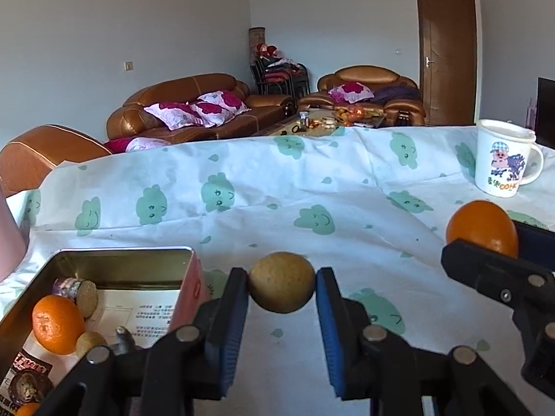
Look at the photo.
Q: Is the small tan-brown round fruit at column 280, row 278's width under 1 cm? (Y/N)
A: N
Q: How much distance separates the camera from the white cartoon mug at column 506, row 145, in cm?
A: about 31.6 cm
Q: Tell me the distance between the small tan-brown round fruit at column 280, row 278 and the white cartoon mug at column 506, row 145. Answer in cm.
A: about 38.2 cm
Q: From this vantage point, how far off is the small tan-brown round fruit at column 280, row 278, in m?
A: about 0.110 m
